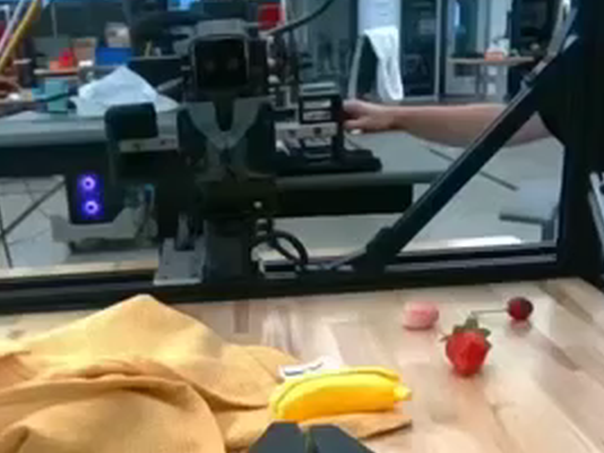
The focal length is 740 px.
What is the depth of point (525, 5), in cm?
377.5
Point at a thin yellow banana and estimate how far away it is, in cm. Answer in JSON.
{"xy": [344, 390], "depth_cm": 47.2}
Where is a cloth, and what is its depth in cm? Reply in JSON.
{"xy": [127, 388], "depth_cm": 46.8}
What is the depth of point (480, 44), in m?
4.079
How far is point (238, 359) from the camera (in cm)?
54.4
